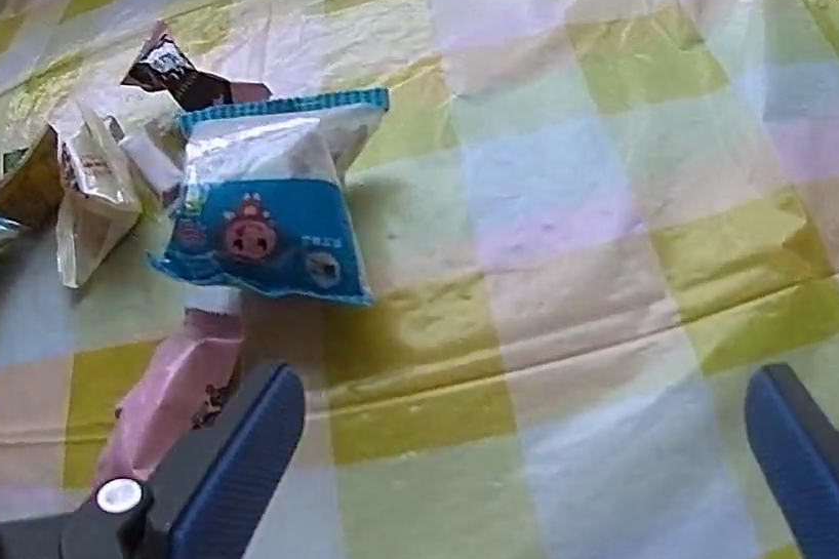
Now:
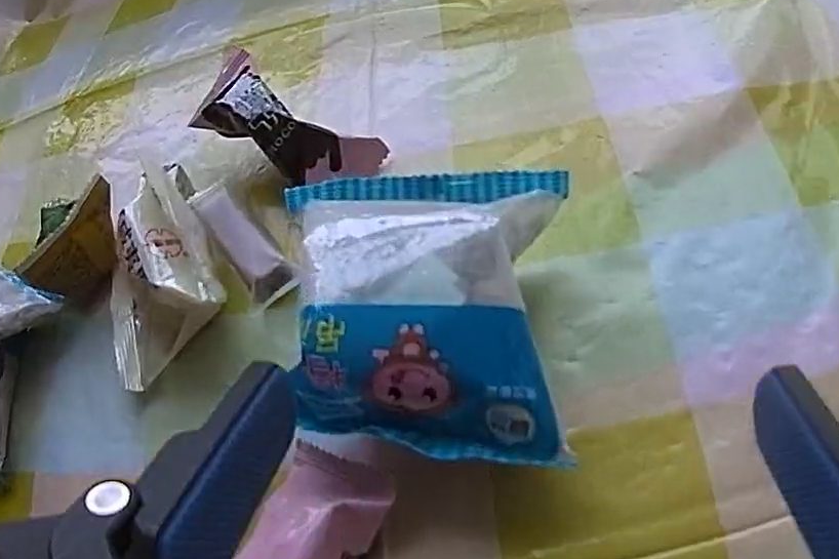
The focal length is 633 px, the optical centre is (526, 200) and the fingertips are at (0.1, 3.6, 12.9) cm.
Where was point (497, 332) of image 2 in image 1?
[313, 198]
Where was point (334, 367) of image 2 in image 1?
[198, 227]
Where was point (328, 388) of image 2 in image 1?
[194, 245]
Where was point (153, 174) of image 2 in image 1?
[91, 121]
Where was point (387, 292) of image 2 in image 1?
[239, 176]
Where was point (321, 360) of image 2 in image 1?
[189, 223]
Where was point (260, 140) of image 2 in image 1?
[171, 89]
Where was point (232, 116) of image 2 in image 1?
[151, 72]
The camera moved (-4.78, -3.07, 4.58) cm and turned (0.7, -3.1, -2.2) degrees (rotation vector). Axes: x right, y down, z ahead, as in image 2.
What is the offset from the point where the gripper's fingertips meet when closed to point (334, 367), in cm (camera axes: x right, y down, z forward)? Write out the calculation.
Same point in image 1: (198, 227)
Lens distortion: large, but it mostly cancels out here
Corrected for the turn = (198, 227) rotated by (-0.7, 3.1, 2.2) degrees = (239, 222)
Disparity in y = 222 − 367 = -145 px
Pixels from centre = 222 − 200 = 22 px
Depth = (focal length × move down − pixels from centre × move ahead) / disparity = (633 × (-3.07) − 22 × 4.58) / (-145) = (-1943.31 − 100.76) / (-145) = -2044.07 / (-145) = 14.1 cm
Right of the camera ≈ -4.5 cm
Down from the camera ≈ 3.9 cm
From the fingertips = (right, down, depth) − fingertips = (-4.5, 3.9, 14.1) − (0.1, 3.6, 12.9) = (-4.6, 0.3, 1.2) cm
Would closing now pinch that exact spot? maybe
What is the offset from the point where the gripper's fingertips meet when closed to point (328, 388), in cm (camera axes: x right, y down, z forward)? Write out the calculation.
Same point in image 1: (194, 245)
Lens distortion: large, but it mostly cancels out here
Corrected for the turn = (194, 245) rotated by (-0.7, 3.1, 2.2) degrees = (235, 240)
Disparity in y = 240 − 388 = -148 px
Pixels from centre = 240 − 200 = 40 px
Depth = (focal length × move down − pixels from centre × move ahead) / disparity = (633 × (-3.07) − 40 × 4.58) / (-148) = (-1943.31 − 183.2) / (-148) = -2126.51 / (-148) = 14.4 cm
Right of the camera ≈ -4.8 cm
Down from the camera ≈ 4.5 cm
From the fingertips = (right, down, depth) − fingertips = (-4.8, 4.5, 14.4) − (0.1, 3.6, 12.9) = (-4.9, 0.9, 1.5) cm
Would closing now pinch that exact spot? maybe
